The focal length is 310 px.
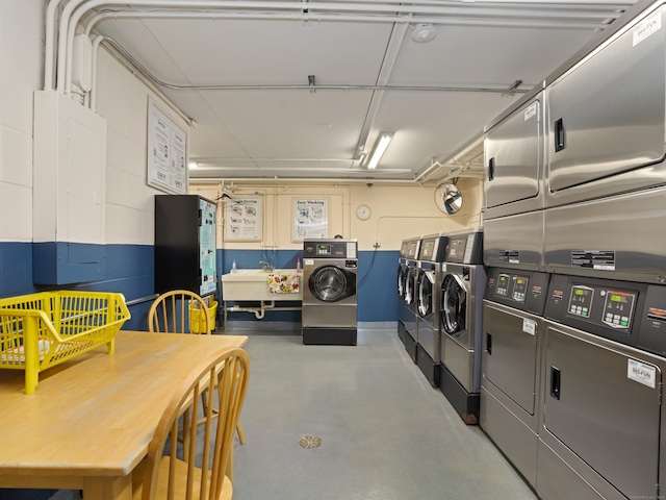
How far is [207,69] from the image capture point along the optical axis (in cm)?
232

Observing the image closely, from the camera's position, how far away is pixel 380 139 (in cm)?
357

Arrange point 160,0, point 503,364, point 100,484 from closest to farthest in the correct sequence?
1. point 100,484
2. point 160,0
3. point 503,364

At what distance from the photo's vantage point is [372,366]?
3.65 m

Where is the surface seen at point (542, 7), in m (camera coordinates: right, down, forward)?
(1.14, -1.31, 1.70)

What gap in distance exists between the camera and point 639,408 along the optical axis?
1140 millimetres

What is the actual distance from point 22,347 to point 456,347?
2681mm

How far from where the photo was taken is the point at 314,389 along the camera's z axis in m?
3.02

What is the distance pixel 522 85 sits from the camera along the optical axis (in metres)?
2.52

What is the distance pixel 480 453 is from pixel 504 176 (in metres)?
1.84

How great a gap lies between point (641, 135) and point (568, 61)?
2.08 feet

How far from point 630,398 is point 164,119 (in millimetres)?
3497

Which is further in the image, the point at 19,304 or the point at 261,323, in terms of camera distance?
the point at 261,323

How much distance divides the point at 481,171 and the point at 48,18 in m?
4.75

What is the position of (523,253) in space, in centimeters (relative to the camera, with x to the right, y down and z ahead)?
(113, 2, 185)

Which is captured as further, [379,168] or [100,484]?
[379,168]

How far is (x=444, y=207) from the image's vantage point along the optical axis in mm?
5379

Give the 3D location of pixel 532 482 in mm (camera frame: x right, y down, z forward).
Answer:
(1092, 1275, 1717)

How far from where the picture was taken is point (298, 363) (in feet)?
12.3

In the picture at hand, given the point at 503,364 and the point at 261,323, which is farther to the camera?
the point at 261,323

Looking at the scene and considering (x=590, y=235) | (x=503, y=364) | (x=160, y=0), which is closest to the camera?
(x=590, y=235)

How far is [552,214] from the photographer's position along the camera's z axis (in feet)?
5.32

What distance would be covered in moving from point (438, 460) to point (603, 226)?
166 centimetres
